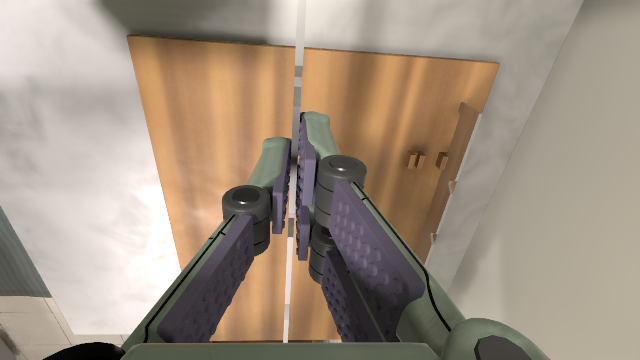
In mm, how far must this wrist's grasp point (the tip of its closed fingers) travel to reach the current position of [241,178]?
205

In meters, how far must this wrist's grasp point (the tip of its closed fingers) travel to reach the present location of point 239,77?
0.17

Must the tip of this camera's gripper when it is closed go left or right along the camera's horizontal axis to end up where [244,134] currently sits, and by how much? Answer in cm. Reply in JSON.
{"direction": "left", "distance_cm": 6.4}

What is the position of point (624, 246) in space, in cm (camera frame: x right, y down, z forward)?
(24.5, 5.4, 23.9)

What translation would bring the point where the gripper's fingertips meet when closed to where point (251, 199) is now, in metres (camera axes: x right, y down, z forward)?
(-0.010, 0.010, -0.039)

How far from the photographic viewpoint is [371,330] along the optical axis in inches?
2.86

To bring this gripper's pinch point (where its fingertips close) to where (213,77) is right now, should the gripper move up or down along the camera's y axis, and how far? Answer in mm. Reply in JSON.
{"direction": "up", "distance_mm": 88}

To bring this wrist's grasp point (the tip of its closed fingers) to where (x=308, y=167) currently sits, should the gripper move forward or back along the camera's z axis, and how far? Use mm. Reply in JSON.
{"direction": "back", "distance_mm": 36}

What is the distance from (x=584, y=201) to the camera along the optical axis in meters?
0.27

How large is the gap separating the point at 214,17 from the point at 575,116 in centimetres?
34.6

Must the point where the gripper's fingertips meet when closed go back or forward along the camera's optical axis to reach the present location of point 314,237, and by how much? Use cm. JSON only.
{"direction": "back", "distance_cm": 3.0}

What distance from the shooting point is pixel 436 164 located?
1.059 feet

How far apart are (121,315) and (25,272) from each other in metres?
1.54

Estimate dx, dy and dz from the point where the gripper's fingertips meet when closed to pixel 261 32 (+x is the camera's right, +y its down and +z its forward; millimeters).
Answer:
(-40, -125, 129)

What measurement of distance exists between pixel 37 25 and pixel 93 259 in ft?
0.90

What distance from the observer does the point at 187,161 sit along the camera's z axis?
12.10 inches

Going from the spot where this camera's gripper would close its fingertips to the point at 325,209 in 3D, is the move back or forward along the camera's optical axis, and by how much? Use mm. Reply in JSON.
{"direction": "back", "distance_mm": 40}

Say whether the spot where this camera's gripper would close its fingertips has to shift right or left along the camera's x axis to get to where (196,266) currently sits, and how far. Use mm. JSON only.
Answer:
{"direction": "left", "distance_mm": 17}

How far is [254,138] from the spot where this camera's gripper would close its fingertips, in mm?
181

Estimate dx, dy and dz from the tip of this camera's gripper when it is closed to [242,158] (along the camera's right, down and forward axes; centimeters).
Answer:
(-6.9, -1.9, 17.9)
